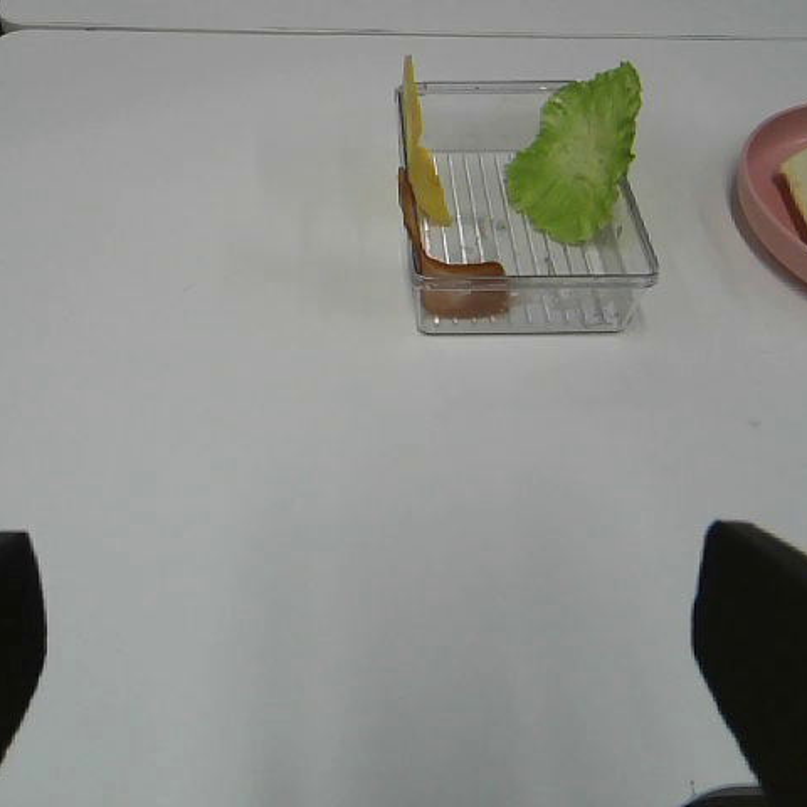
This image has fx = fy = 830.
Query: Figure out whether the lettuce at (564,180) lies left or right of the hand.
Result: right
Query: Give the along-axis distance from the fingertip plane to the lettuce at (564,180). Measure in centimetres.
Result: 41.7
